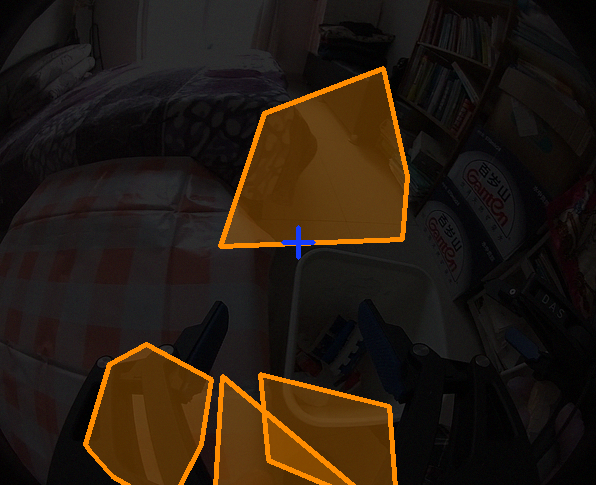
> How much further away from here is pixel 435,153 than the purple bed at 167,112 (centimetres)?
34.4 cm.
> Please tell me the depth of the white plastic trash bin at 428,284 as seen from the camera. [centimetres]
31.2 cm.
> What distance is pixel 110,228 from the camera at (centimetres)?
25.8 cm.
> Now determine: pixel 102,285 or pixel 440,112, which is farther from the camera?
Pixel 440,112.
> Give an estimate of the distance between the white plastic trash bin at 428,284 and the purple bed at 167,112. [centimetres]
58.4 cm.
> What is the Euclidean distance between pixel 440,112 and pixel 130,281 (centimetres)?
106.7 cm.
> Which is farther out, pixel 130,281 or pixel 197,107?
Pixel 197,107.
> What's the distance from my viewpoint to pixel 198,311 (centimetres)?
22.9 cm.
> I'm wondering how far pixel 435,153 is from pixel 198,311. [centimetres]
91.6 cm.
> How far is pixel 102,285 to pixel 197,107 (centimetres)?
37.4 cm.
